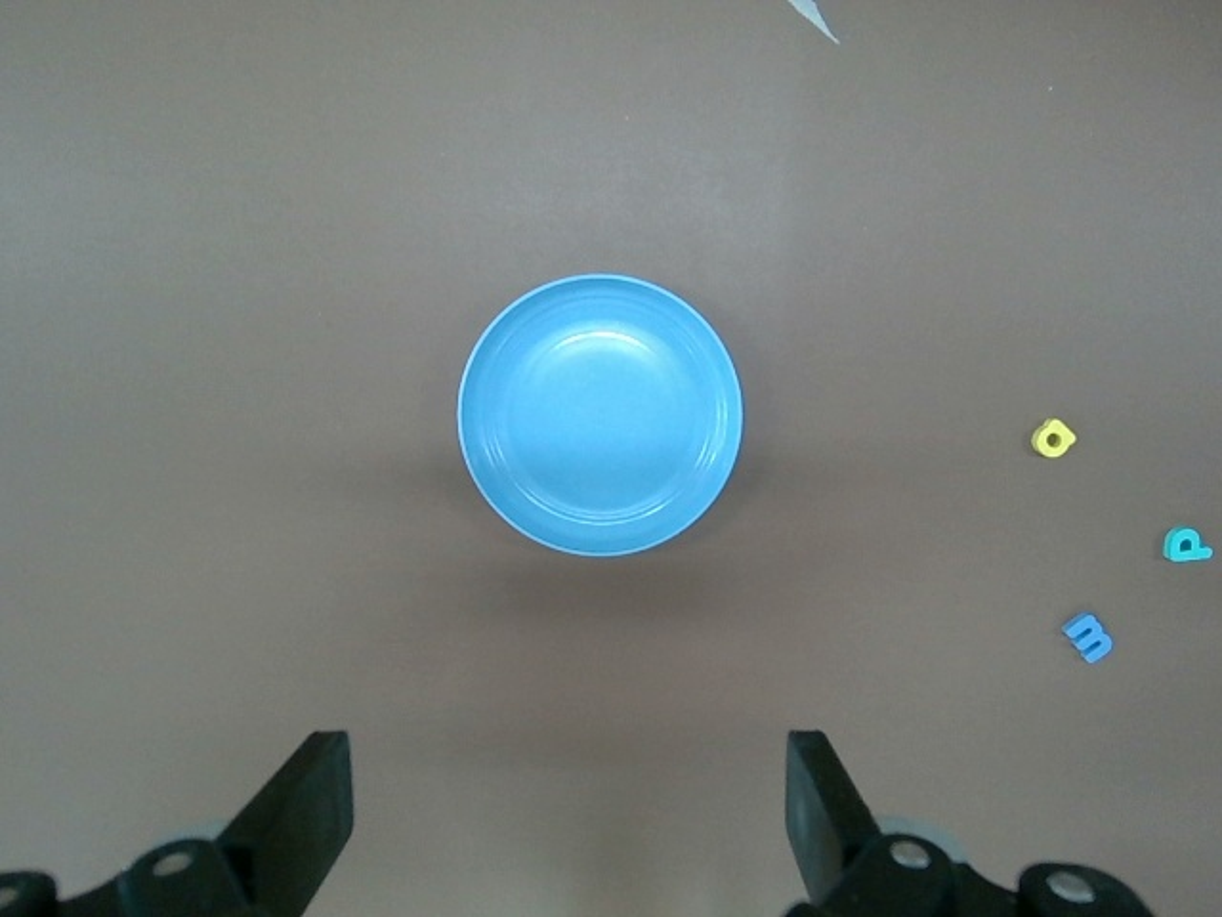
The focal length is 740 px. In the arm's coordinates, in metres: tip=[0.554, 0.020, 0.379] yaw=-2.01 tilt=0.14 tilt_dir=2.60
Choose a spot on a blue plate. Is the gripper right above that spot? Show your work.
Blue plate: at (600, 400)
Where the gripper would land: (610, 432)
Offset right in the picture ≈ -0.006 m
Offset up in the picture ≈ 0.024 m
Picture right, in the arm's axes = (cos(yaw), sin(yaw)) = (cos(-2.01), sin(-2.01)) = (-0.425, -0.905)
Picture up, in the arm's axes = (-sin(yaw), cos(yaw)) = (0.905, -0.425)
Move = offset right × picture right + offset up × picture up = -0.006 × (-0.425, -0.905) + 0.024 × (0.905, -0.425) = (0.024, -0.005) m
New position = tip + move = (0.554, 0.020) + (0.024, -0.005) = (0.578, 0.015) m
Distance to move = √(0.024² + (-0.005)²) = 0.025 m
Lined up (within 0.02 m)? 0.025 ≥ 0.02, so no
